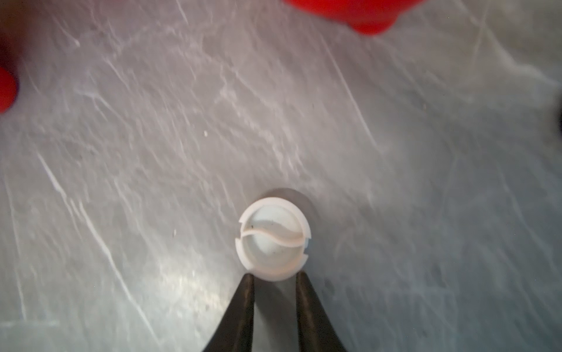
* **the surface at x=352, y=334 camera distance (centimeters):** 9.5
* **front-most of the surface at x=89, y=45, the surface at x=434, y=185:** surface at x=434, y=185
* **distance from camera to the surface at x=138, y=154 (centimeters):** 11.2
* **measured depth of the surface at x=318, y=34 (centimeters):** 10.9
* **camera range to the white plug @ x=274, y=239 (centimeters):** 9.5
